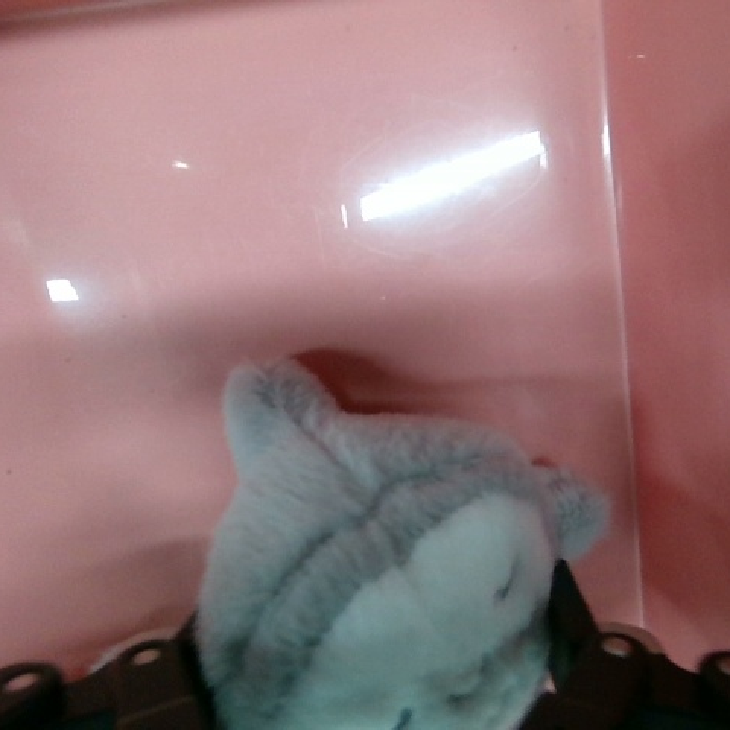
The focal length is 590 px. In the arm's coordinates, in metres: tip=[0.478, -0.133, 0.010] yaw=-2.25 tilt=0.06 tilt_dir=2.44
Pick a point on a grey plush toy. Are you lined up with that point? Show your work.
Grey plush toy: at (388, 593)
Where the gripper would land: (400, 558)
Gap right in the picture ≈ 0.002 m
Gap up in the picture ≈ 0.027 m, after correcting for the viewing angle (in raw pixels, the point is below the landing spot)
Picture right, in the arm's axes = (cos(yaw), sin(yaw)) = (cos(-2.25), sin(-2.25)) = (-0.628, -0.778)
Picture up, in the arm's axes = (-sin(yaw), cos(yaw)) = (0.778, -0.628)
Move = gap right × picture right + gap up × picture up = 0.002 × (-0.628, -0.778) + 0.027 × (0.778, -0.628) = (0.020, -0.019) m
Target = tip + move = (0.478, -0.133) + (0.020, -0.019) = (0.498, -0.152) m
Length of the move = √(0.020² + (-0.019)²) = 0.028 m
Lined up (within 0.02 m)? 0.028 ≥ 0.02, so no
